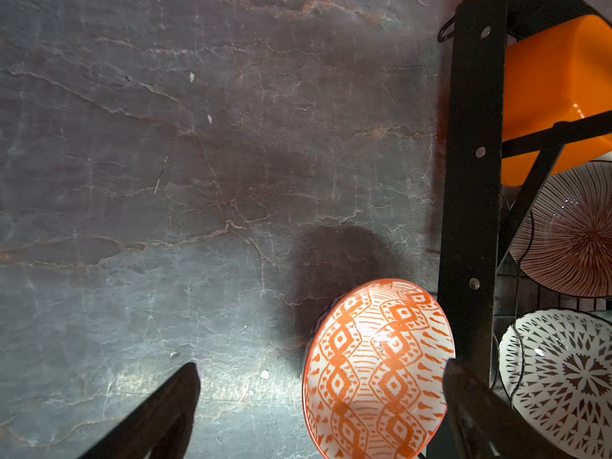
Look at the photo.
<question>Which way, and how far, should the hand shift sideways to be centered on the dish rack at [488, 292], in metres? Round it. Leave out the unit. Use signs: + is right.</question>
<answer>0.12</answer>
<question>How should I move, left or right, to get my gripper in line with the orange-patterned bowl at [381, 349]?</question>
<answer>right</answer>
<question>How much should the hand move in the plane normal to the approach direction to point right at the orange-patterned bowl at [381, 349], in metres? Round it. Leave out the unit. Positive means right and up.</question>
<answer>0.05, -0.09</answer>
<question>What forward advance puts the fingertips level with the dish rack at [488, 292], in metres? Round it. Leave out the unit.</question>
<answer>0.08</answer>
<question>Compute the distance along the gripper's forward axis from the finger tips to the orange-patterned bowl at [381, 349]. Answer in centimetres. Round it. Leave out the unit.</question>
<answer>9</answer>
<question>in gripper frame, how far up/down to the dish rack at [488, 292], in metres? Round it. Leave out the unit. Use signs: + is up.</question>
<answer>-0.03</answer>
